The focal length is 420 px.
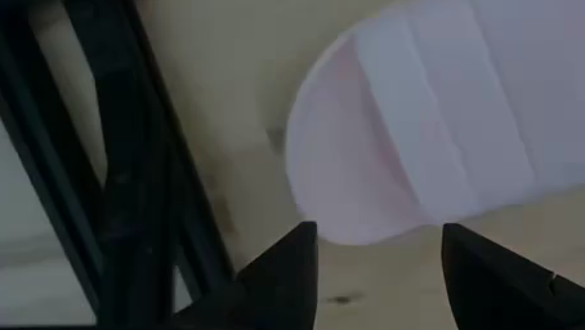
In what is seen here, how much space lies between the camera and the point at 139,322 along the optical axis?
153mm

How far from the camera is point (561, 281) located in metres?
0.065

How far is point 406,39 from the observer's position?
0.150 meters

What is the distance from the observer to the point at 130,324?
15.2 centimetres

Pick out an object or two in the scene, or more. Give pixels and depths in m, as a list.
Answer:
- blurred pale pink foam slide (491,89): 0.146 m

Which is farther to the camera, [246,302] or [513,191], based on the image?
[513,191]

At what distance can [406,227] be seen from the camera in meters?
0.207

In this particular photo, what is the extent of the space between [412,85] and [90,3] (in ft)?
0.495

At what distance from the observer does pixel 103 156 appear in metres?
0.237

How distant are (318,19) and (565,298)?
172 millimetres

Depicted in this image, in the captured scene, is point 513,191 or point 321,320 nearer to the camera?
point 513,191

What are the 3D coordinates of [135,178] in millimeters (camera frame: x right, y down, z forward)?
(-66, 6, 185)

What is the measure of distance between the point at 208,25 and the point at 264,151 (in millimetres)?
68

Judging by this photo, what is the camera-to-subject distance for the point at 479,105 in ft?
0.486

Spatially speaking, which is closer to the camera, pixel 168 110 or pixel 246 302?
pixel 246 302

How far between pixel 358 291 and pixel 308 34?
0.145 meters

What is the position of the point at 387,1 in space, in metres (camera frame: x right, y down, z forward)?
(0.045, -0.078, 0.196)

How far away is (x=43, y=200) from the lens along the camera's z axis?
0.231 m
